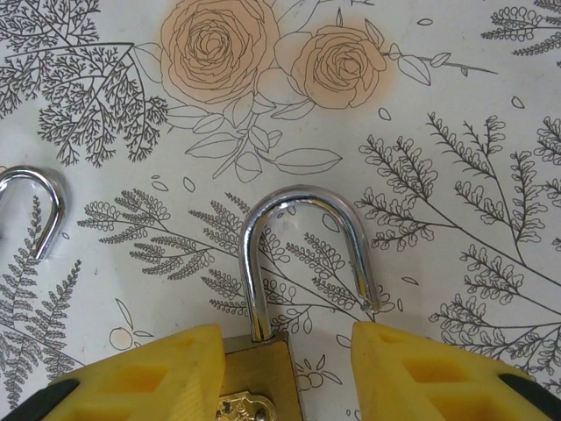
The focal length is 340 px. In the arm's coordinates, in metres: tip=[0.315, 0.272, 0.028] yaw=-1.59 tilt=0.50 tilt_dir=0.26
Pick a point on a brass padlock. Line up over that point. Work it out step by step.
Brass padlock: at (259, 386)
Spot straight below the gripper: (293, 325)
Offset right in the picture ≈ -0.009 m
Offset up in the picture ≈ -0.015 m
Picture right, in the arm's axes = (cos(yaw), sin(yaw)) = (cos(-1.59), sin(-1.59)) = (-0.019, -1.000)
Picture up, in the arm's axes = (-sin(yaw), cos(yaw)) = (1.000, -0.019)
Move = offset right · picture right + offset up · picture up = -0.009 · (-0.019, -1.000) + (-0.015) · (1.000, -0.019) = (-0.015, 0.009) m
Target = tip + move = (0.315, 0.272) + (-0.015, 0.009) = (0.300, 0.281) m
Distance to move = √((-0.015)² + 0.009²) = 0.017 m
Lined up to begin with (within 0.02 m)? 0.017 < 0.02, so yes
